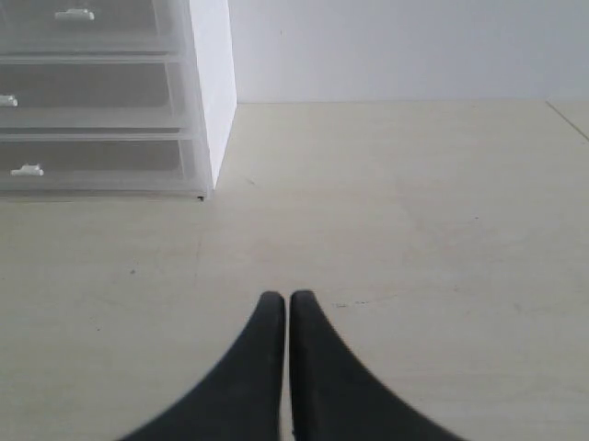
Q: What's the z-distance of pixel (182, 71) from the camera?
A: 40.0 cm.
Q: Checking: how far is pixel (291, 220) from my camera right now?
A: 43.3 cm.
Q: Between pixel (229, 389) and pixel (222, 226), which is at greater depth?
A: Pixel (222, 226).
Q: Pixel (243, 39) or pixel (145, 293): which one is farther away from the camera?
A: Pixel (243, 39).
Q: Estimate how far from the lens pixel (344, 216) is.
A: 43.8 cm.
Q: distance from pixel (145, 293) to pixel (222, 226)?
A: 9.8 cm.
Q: What is the distance between pixel (344, 216) and pixel (291, 220), measured point to point?
A: 5.2 cm.
